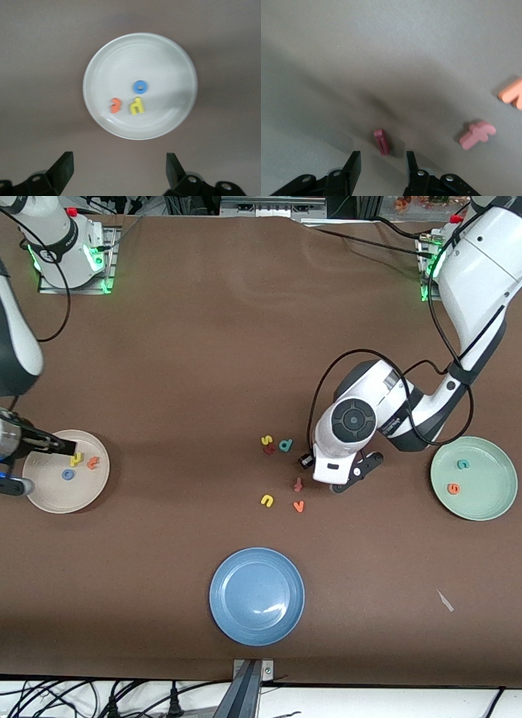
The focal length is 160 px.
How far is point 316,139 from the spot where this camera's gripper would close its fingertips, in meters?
0.07

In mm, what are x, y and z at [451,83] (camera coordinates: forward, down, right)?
(140, -14, 52)

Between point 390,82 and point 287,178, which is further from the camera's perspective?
point 287,178

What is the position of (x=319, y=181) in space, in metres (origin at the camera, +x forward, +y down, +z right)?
(0.115, 0.060, -0.054)

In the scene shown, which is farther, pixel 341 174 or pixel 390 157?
pixel 390 157

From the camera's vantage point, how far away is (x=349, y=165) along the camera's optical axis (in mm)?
130

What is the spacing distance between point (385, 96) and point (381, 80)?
0.01 meters

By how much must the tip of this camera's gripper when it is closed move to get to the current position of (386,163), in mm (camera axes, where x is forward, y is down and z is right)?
(4, 6, 4)

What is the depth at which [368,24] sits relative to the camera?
132mm

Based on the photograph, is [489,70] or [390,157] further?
[390,157]

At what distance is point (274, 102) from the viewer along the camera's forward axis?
160 mm

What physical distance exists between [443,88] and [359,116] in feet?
0.28

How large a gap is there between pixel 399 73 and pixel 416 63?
0.02 meters

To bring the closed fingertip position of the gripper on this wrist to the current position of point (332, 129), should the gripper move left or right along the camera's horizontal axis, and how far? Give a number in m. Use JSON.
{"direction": "left", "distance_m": 0.052}

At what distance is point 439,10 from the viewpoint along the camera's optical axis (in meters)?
0.12

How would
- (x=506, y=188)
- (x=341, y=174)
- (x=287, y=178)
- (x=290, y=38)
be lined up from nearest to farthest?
(x=341, y=174) < (x=290, y=38) < (x=506, y=188) < (x=287, y=178)

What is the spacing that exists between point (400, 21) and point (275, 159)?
0.20 metres

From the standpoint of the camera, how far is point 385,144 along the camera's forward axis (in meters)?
0.15

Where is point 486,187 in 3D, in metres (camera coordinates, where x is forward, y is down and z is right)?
(0.165, 0.093, 0.099)

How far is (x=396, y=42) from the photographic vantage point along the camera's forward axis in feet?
0.44

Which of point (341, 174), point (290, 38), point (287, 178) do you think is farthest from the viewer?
point (287, 178)

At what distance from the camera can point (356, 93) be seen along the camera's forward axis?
0.15 m

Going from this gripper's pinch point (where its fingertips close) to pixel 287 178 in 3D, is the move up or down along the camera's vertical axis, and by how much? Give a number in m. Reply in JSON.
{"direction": "down", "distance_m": 0.031}

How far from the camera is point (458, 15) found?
125 mm

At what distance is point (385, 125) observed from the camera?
0.513 ft

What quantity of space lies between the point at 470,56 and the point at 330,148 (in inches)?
6.45

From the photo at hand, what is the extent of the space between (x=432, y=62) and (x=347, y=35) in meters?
0.08
